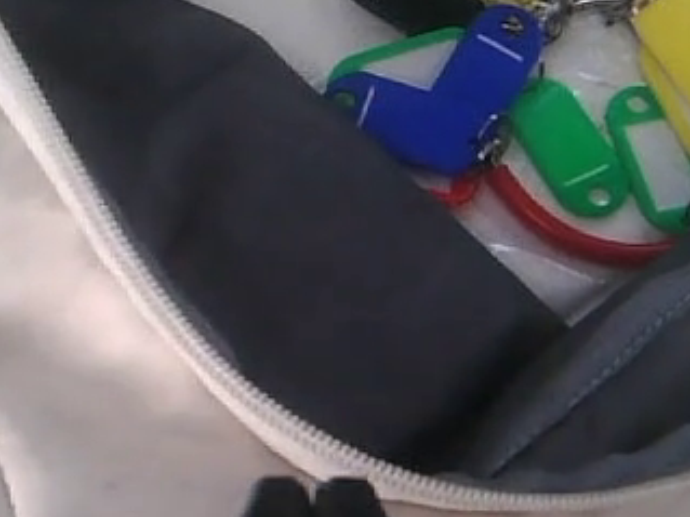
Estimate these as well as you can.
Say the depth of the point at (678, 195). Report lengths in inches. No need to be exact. 12 inches
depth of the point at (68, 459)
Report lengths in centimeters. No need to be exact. 16 centimeters
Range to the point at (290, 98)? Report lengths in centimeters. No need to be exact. 26 centimeters
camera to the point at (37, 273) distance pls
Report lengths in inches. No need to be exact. 7 inches
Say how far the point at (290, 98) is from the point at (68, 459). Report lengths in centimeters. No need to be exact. 13 centimeters
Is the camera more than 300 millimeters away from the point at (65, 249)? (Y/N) N
